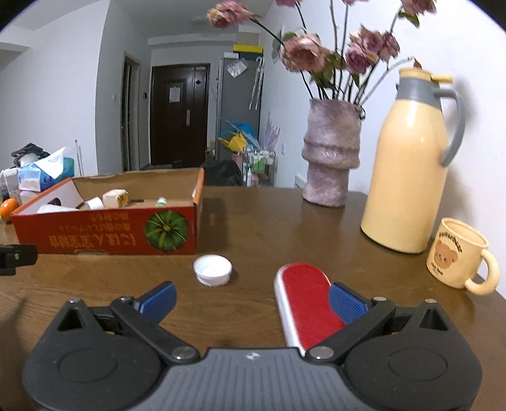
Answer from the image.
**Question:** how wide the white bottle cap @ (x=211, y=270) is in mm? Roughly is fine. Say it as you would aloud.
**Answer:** Forty-two millimetres.

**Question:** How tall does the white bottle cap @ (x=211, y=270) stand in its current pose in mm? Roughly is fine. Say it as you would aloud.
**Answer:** Seventeen millimetres.

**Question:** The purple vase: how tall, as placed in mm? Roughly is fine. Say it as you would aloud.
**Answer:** Two hundred twenty-five millimetres.

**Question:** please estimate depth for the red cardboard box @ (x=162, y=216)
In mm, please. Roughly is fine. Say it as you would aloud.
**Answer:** Two hundred seventy-four millimetres.

